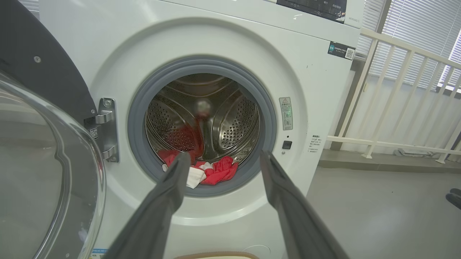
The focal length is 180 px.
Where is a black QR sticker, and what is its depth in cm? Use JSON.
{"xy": [340, 51], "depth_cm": 35.6}
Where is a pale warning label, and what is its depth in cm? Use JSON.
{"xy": [285, 113], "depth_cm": 39.5}
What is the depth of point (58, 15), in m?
0.26
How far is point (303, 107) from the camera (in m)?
0.39
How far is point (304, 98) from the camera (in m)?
0.37
